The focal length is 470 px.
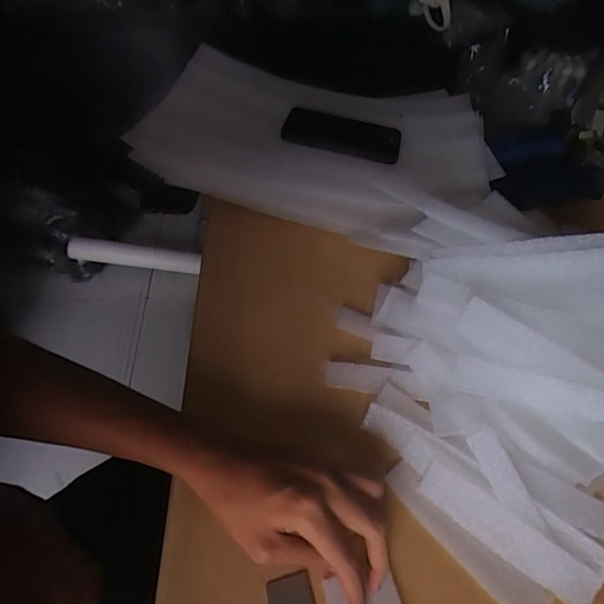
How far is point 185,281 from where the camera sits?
4.733 ft

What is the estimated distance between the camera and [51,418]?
34.8cm

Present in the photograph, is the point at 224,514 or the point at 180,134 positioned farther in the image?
the point at 180,134

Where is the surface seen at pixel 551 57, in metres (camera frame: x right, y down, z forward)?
(0.677, -0.665, 1.203)

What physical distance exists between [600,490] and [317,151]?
0.459 metres

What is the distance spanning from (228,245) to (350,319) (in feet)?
0.512

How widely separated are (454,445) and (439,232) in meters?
0.190

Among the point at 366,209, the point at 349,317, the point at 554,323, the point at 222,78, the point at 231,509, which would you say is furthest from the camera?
the point at 222,78

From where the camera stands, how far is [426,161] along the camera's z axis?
23.50 inches

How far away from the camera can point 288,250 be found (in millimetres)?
514

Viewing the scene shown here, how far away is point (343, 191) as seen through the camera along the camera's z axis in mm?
550

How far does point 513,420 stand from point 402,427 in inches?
3.43

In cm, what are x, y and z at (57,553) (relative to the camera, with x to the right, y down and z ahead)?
(-20.0, 20.6, 40.5)

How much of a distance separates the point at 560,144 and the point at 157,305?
47.04 inches

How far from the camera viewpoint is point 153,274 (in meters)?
1.439

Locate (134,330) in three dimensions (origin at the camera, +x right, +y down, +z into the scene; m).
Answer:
(-0.516, 0.086, 1.477)

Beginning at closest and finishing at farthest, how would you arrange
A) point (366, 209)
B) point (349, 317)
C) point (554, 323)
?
point (554, 323) < point (349, 317) < point (366, 209)

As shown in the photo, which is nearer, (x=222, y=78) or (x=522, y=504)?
(x=522, y=504)

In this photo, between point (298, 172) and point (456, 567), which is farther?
point (298, 172)

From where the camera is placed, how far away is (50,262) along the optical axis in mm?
1413

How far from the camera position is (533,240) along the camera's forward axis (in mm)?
401

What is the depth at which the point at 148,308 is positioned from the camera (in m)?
1.464

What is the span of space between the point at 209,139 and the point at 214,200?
0.264 feet
